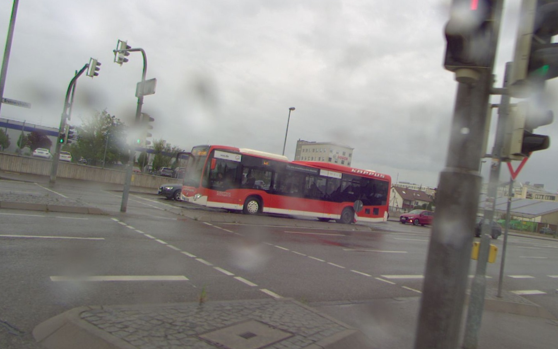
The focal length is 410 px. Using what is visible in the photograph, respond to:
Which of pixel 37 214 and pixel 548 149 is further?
pixel 37 214

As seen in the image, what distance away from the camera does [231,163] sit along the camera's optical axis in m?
19.0

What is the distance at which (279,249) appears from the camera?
10485 millimetres

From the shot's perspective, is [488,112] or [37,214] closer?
[488,112]

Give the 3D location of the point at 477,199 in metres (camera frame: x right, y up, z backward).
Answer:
(1.22, -0.15, -2.39)

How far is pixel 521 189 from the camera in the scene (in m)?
7.16

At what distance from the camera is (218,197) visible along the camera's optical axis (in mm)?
18697

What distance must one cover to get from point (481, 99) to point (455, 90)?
0.61 ft

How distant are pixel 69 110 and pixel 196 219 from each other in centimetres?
1412

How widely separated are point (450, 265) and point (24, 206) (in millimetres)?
12332

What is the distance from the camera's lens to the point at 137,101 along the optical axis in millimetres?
14537

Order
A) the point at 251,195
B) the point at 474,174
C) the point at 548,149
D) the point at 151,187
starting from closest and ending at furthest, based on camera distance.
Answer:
the point at 474,174, the point at 548,149, the point at 251,195, the point at 151,187

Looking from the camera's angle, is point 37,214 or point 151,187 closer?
point 37,214

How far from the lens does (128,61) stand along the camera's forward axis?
1795cm

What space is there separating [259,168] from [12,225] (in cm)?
1265

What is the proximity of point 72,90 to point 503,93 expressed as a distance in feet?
86.0

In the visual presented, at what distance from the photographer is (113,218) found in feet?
40.4

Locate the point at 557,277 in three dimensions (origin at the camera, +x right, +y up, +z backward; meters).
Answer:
(9.88, -3.52, -13.40)

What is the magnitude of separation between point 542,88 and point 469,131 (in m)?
0.51

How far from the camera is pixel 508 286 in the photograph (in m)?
9.60

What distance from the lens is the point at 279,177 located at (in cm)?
2315

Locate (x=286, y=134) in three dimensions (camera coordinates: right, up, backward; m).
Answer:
(0.69, 3.26, -35.36)

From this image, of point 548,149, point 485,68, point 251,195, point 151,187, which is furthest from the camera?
point 151,187
